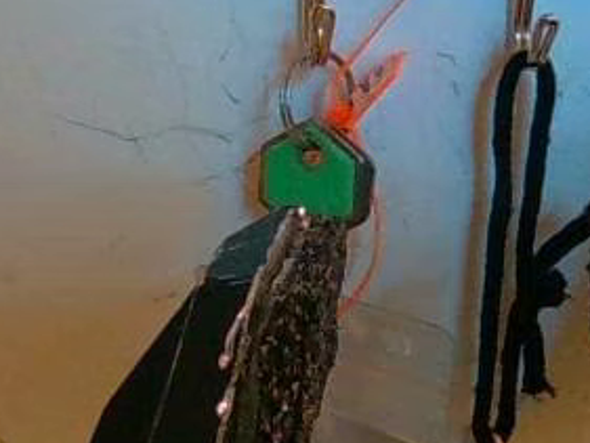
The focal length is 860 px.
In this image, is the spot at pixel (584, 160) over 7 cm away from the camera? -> Yes.
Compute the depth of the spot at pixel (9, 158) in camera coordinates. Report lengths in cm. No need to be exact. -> That's 14 cm.
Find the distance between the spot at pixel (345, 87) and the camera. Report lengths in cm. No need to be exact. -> That's 13 cm.
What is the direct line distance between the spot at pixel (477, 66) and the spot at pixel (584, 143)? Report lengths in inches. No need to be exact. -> About 1 in.
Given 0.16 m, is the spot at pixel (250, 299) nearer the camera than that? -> Yes.
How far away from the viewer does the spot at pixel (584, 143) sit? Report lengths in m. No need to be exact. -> 0.14 m from the camera.
